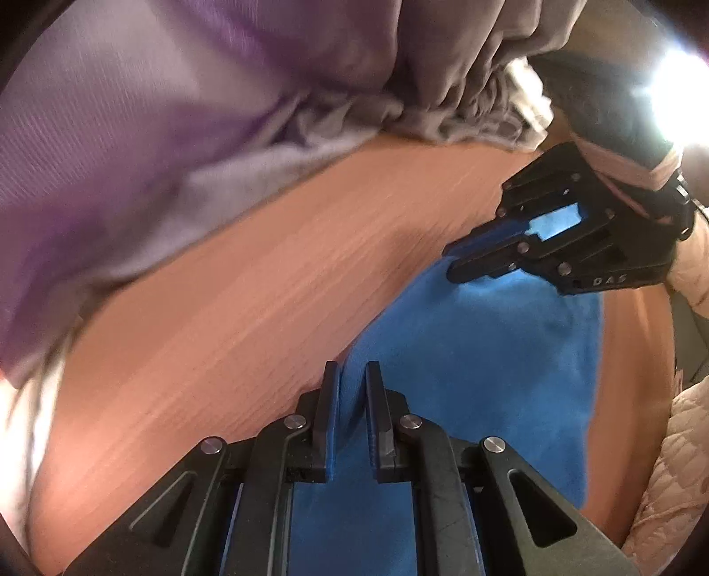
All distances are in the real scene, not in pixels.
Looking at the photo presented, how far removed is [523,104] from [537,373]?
427 millimetres

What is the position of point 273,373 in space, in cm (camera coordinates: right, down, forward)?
(-4.5, 4.2, 14.9)

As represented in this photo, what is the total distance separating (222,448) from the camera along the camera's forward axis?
6.3 centimetres

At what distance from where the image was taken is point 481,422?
0.133 meters

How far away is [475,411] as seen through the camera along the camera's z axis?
0.136 metres

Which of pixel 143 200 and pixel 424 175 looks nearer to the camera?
pixel 143 200

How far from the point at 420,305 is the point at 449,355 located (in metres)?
0.035

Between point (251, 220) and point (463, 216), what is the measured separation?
0.191 metres

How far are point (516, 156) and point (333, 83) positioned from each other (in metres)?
0.320

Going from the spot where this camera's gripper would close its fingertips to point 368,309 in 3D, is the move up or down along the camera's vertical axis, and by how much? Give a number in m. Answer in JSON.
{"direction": "up", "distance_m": 0.029}

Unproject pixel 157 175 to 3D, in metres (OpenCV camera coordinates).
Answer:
(-0.134, -0.086, 0.138)

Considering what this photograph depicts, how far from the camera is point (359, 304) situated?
0.178 m

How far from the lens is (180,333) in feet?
0.496

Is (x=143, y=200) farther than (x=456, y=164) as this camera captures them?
No

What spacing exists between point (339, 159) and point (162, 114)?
0.183 m

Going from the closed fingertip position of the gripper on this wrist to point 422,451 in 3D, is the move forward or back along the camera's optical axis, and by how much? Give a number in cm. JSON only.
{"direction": "back", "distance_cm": 6.6}

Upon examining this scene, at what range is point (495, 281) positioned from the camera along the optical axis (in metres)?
0.180

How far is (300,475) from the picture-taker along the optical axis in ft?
0.207

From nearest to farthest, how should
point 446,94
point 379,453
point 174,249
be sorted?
1. point 379,453
2. point 174,249
3. point 446,94

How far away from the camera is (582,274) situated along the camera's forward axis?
105 millimetres

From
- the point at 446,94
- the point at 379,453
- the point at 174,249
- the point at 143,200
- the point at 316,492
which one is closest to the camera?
the point at 379,453

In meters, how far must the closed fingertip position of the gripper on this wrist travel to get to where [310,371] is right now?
0.033

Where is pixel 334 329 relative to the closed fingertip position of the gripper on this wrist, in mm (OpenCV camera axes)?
(-10, -17, 37)

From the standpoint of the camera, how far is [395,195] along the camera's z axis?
23.6 centimetres

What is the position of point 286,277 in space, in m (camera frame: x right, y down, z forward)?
(-0.044, -0.016, 0.181)

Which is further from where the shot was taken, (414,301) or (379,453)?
(414,301)

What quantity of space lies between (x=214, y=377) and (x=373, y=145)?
28.0cm
